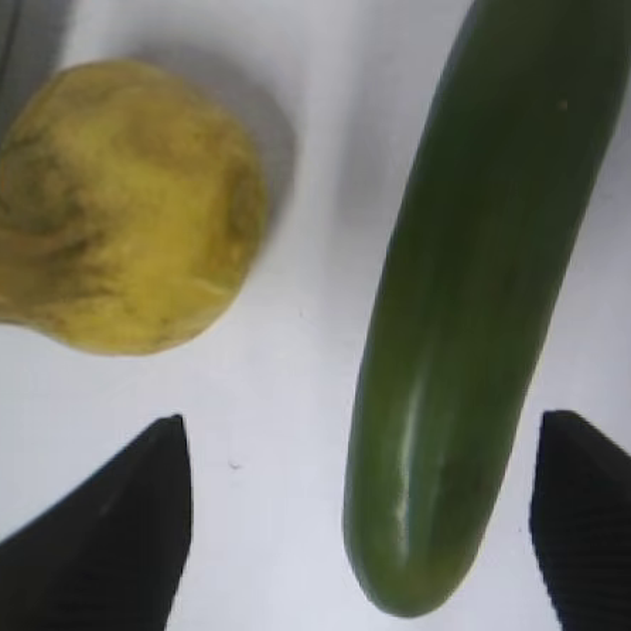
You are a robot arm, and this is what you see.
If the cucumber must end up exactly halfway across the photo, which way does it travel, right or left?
Left.
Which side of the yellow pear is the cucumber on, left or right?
Right.
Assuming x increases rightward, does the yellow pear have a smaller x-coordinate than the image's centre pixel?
Yes.
